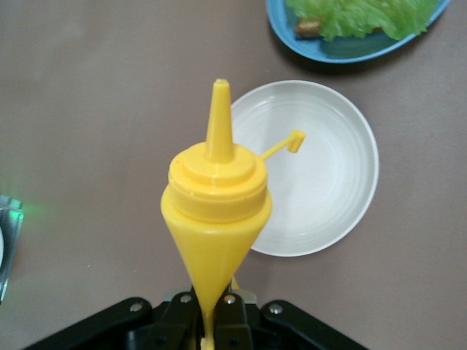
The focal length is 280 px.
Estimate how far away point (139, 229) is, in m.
0.420
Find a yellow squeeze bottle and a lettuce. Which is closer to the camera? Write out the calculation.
Yellow squeeze bottle: pixel (216, 204), depth ~ 9.9 cm
Lettuce: pixel (401, 18), depth ~ 28.0 cm
Comparison: 9.9 < 28.0
Closer to the camera: yellow squeeze bottle
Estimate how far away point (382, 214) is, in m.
0.297
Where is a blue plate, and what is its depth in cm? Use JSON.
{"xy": [343, 50], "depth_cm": 31.9}
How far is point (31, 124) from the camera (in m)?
0.553
